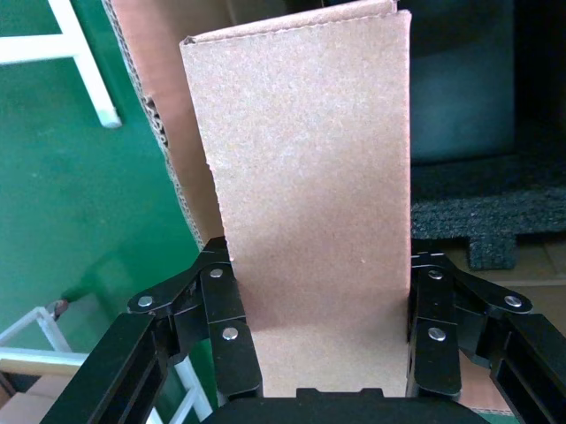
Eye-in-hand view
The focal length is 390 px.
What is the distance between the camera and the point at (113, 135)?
Around 133.8 centimeters.

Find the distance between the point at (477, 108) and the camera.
Around 37.7 centimeters.

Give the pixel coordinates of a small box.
(310, 169)

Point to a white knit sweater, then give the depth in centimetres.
No white knit sweater visible.

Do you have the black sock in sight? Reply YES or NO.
NO.

